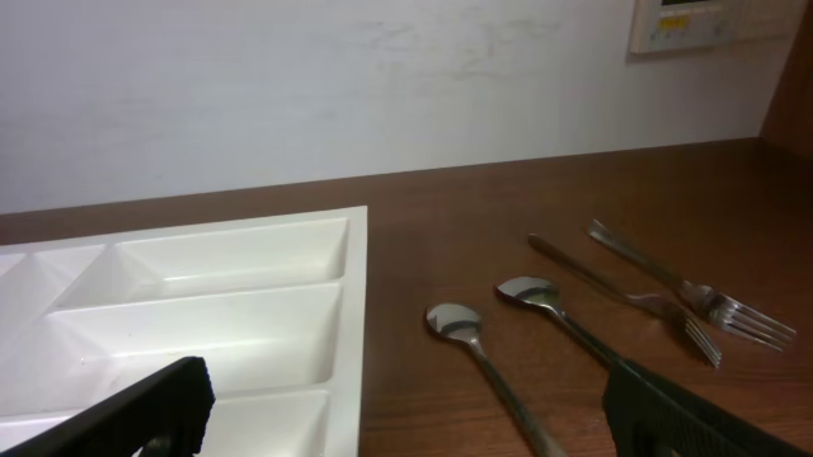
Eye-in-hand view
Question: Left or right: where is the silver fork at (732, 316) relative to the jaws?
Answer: right

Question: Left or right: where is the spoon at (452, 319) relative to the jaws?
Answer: right

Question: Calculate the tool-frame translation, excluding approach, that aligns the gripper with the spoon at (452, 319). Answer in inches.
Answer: right: 1.6; down: 5.8

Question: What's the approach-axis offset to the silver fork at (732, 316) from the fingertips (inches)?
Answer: 7.6

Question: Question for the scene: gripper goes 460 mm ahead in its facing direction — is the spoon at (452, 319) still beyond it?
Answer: no

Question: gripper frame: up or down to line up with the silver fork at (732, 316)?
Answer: down

